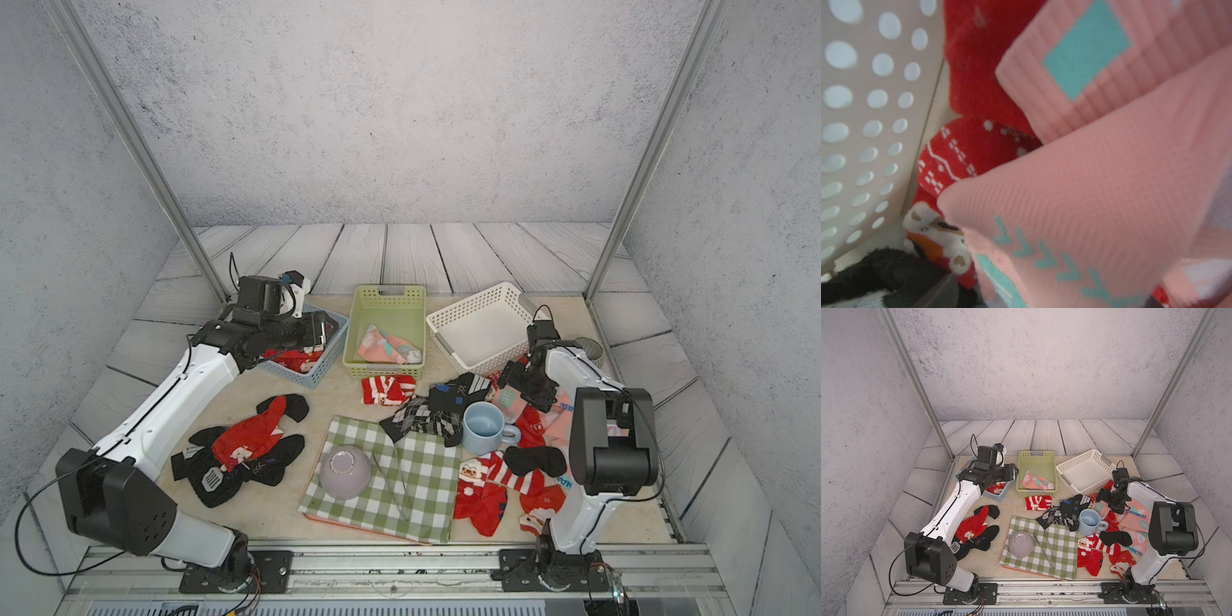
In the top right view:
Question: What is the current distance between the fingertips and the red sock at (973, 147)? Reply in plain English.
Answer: The red sock at (973, 147) is located 74 millimeters from the end effector's fingertips.

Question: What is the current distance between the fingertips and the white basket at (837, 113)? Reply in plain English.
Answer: The white basket at (837, 113) is located 113 millimeters from the end effector's fingertips.

